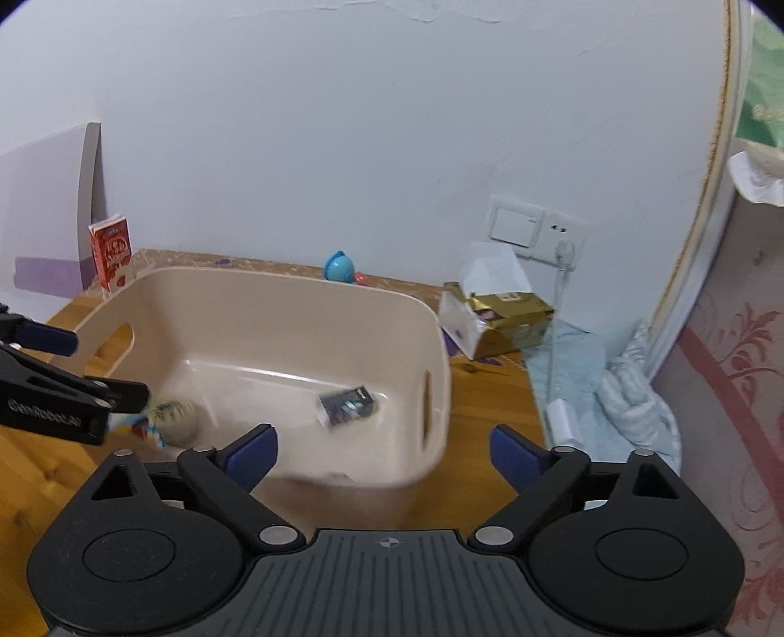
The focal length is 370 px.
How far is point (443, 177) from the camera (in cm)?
51.5
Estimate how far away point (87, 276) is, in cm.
57.8
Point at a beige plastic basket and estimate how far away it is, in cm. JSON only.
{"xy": [275, 289], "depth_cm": 33.2}
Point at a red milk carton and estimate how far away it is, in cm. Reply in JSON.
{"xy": [110, 253], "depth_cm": 40.9}
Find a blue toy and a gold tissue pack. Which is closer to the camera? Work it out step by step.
Blue toy: at (341, 267), depth: about 50.4 cm
Gold tissue pack: at (500, 319), depth: about 43.5 cm
Compare the depths: 43.5 < 50.4
Answer: gold tissue pack
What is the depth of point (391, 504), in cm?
18.8
